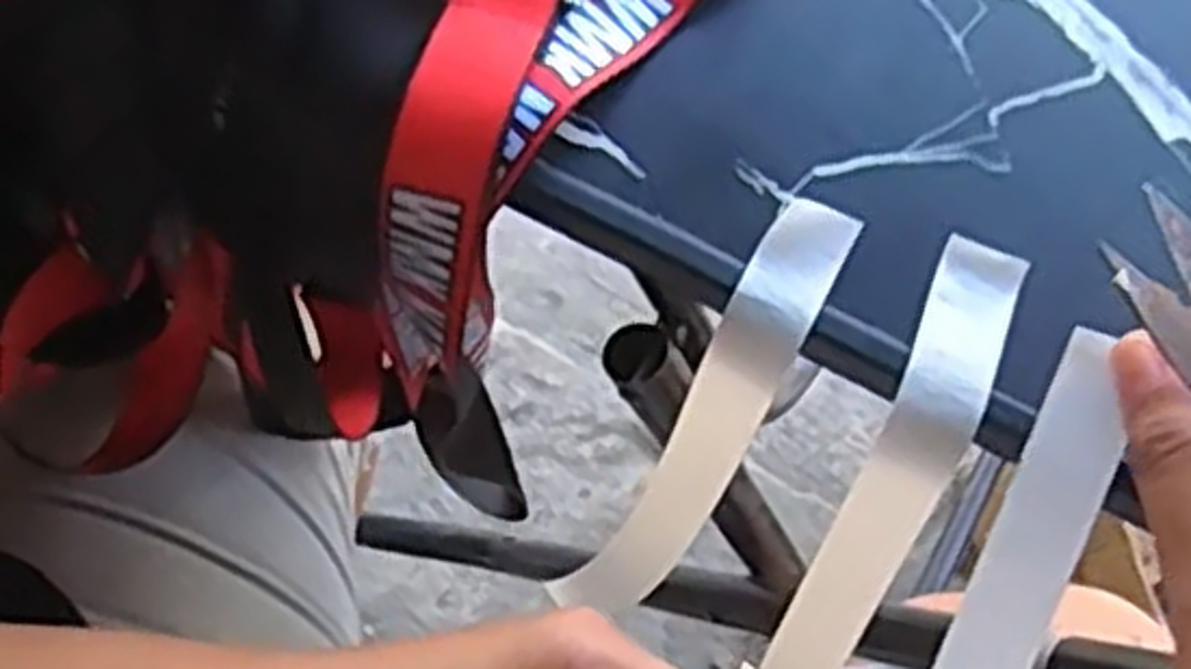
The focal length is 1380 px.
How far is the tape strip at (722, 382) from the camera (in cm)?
33.1
